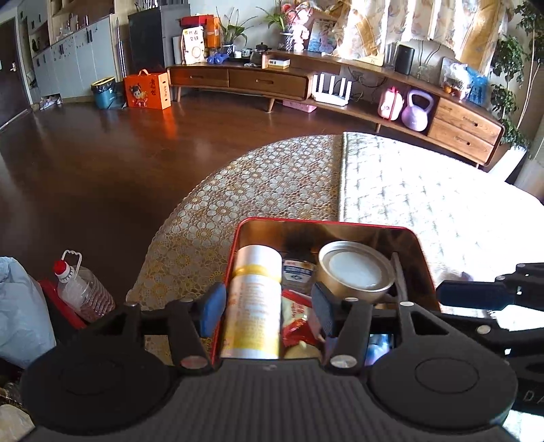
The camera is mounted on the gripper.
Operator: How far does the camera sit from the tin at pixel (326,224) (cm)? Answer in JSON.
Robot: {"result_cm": 24.4}
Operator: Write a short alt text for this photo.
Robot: A black gripper reaches over a red-rimmed box of containers and packets on a speckled table in a room with a dark wooden floor.
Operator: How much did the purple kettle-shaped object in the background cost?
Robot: Can't tell from the photo.
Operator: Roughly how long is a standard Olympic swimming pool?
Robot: 50 metres
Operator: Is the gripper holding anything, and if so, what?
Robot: It doesn't appear to be holding anything.
